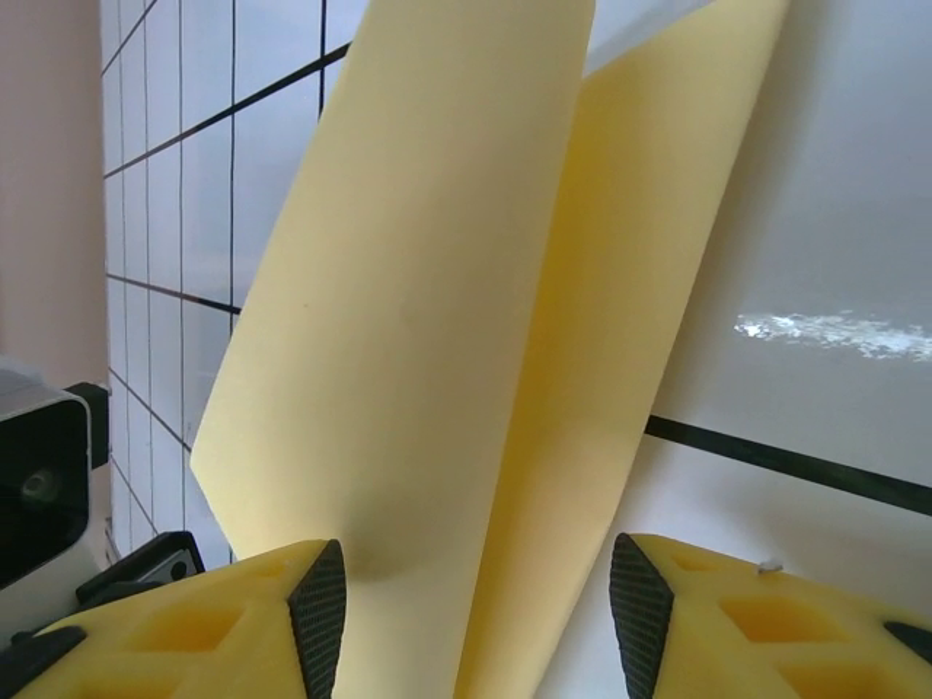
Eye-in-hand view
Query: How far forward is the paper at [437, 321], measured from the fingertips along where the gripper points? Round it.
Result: ~1 inch
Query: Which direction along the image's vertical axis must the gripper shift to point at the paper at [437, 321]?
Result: up
